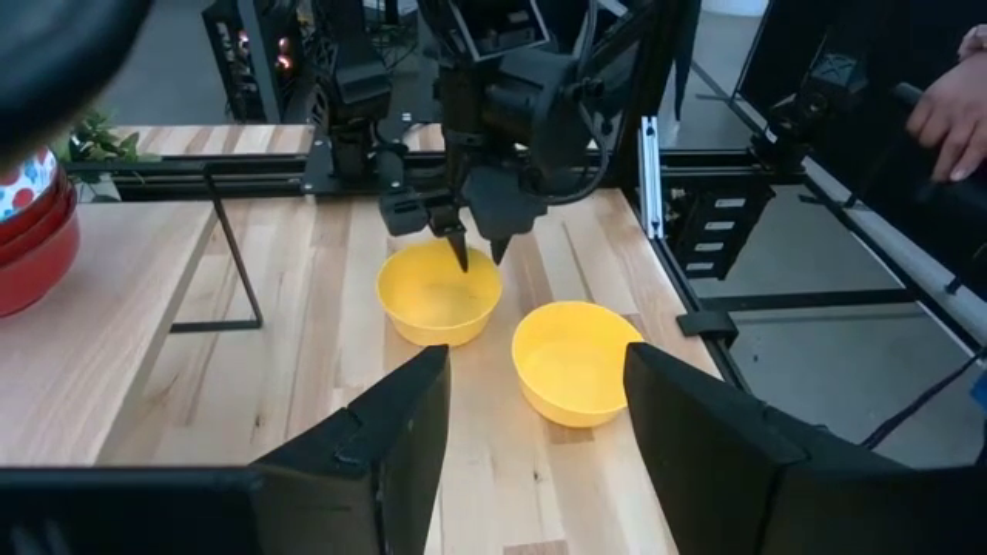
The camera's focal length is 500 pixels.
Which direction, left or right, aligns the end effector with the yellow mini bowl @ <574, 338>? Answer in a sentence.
Measured against the claw, the yellow mini bowl @ <574, 338> lies right.
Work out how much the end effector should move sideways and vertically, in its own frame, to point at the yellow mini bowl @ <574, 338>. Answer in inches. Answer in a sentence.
To center the yellow mini bowl @ <574, 338> on the tool axis, the gripper moves 3 inches right and 6 inches down.
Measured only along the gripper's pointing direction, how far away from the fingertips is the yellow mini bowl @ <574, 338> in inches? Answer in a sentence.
Along the tool axis, the yellow mini bowl @ <574, 338> sits beyond the tool tip by 13 inches.
